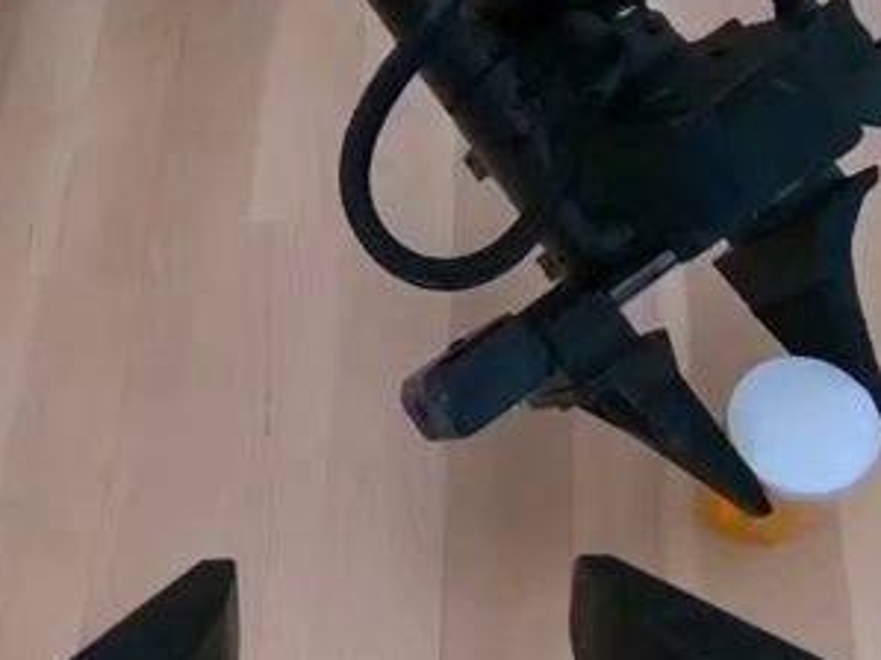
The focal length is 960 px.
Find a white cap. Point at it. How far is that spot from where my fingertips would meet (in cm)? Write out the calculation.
Where the fingertips would meet: pixel (423, 607), depth ~ 10.9 cm
White cap: pixel (799, 413), depth ~ 29.3 cm
Ahead = object depth - fingertip depth = 29.3 - 10.9 = 18.4 cm
Right of the fingertips ~ 13.4 cm
Down from the fingertips ~ -2.8 cm
Distance = sqrt(ahead**2 + right**2 + down**2) = sqrt(18.4**2 + 13.4**2 + (-2.8)**2) = 22.9 cm
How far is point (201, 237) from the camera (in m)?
0.441
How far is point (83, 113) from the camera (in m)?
0.484
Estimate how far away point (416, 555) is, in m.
0.365
